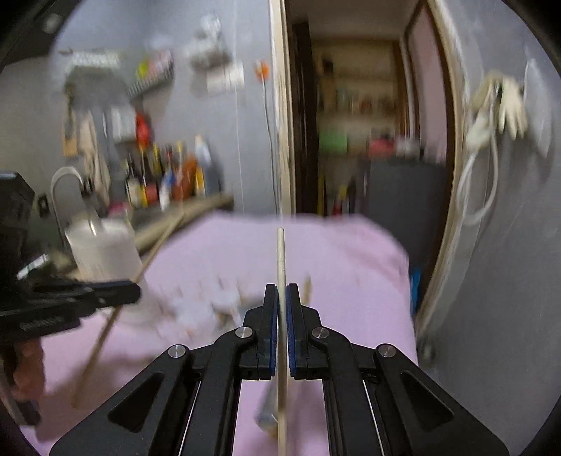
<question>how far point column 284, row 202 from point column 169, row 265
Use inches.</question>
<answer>around 22.5 in</answer>
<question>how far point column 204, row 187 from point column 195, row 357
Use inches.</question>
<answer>around 32.3 in</answer>
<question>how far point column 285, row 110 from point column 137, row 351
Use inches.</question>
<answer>around 32.7 in</answer>
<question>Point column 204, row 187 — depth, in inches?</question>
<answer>around 31.9 in</answer>
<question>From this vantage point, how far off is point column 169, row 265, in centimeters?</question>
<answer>around 37.8 cm</answer>
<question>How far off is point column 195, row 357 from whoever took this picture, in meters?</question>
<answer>around 0.068 m</answer>
